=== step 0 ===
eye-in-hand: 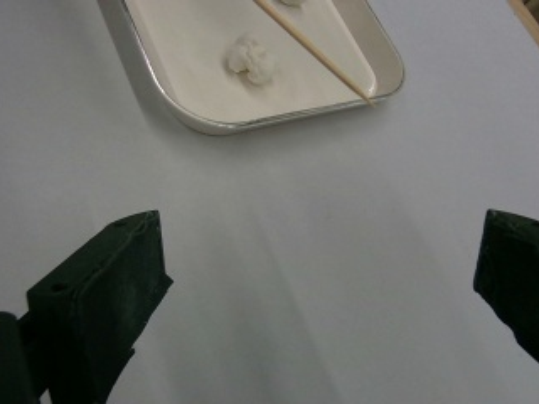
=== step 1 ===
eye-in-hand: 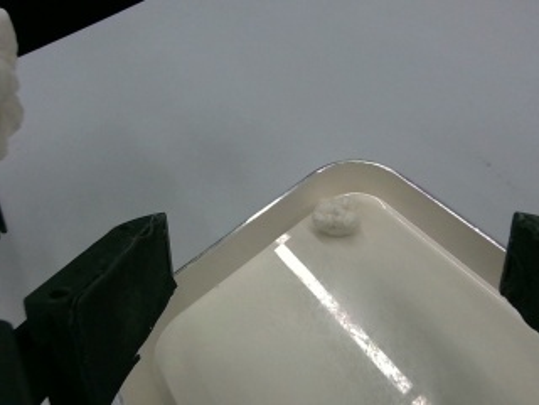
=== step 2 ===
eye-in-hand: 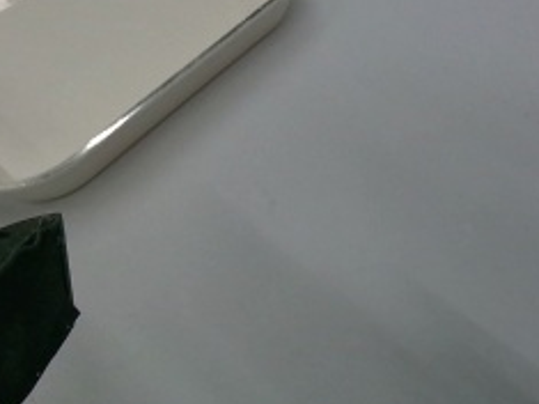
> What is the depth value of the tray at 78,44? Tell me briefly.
Somewhere near 20.3 centimeters.
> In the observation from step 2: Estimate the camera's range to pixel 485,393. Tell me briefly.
Estimated at 11.7 centimeters.
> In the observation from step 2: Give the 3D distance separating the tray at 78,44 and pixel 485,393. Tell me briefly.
roughly 18.9 centimeters
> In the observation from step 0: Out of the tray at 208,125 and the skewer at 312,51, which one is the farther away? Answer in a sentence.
The skewer, it's more distant.
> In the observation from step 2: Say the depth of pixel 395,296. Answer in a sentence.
I'd say 13.2 centimeters.
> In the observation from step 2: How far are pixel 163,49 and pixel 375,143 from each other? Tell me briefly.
approx 9.2 centimeters
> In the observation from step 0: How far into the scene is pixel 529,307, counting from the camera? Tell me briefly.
Estimated at 7.0 centimeters.
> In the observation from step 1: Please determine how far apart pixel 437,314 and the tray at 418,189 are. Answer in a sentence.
It comes to 5.5 centimeters.
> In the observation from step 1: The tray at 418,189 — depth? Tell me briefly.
Close to 16.2 centimeters.
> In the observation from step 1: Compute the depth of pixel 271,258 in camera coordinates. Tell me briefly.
Around 18.0 centimeters.
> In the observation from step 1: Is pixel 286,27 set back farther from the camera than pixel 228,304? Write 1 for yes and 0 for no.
1
